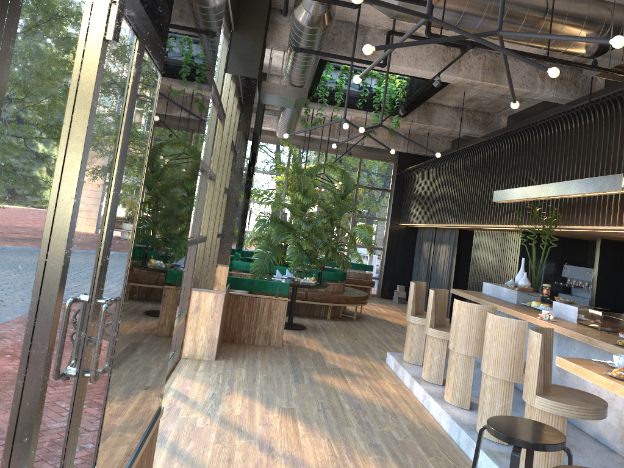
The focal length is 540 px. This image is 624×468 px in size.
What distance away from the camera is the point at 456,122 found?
10.7m

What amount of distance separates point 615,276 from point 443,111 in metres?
4.67

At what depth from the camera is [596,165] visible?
593 centimetres

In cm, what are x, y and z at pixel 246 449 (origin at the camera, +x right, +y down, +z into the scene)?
(-45, 152, 405)

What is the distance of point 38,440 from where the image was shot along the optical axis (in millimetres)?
1404

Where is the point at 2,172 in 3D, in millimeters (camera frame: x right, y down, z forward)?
(-747, -152, 1381)

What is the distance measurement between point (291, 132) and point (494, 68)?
495cm

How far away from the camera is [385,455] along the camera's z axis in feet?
13.7

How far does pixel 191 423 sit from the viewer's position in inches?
174

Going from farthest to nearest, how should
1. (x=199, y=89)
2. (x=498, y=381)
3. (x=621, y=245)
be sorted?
1. (x=621, y=245)
2. (x=498, y=381)
3. (x=199, y=89)

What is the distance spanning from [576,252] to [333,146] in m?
4.90

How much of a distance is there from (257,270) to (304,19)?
5814mm

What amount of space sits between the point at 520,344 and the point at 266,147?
11220 mm

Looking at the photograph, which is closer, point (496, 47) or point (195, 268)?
point (496, 47)

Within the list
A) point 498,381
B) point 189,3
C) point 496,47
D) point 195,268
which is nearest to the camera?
point 189,3

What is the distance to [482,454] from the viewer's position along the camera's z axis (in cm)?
406

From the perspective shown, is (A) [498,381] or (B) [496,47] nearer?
(B) [496,47]

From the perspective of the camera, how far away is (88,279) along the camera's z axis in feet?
4.61

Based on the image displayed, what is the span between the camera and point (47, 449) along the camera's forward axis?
141 centimetres

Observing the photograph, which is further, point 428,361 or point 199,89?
point 428,361

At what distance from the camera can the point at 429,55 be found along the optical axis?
7252 mm

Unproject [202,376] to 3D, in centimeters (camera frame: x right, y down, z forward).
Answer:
(-108, 142, 570)

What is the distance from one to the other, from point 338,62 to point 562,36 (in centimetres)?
542
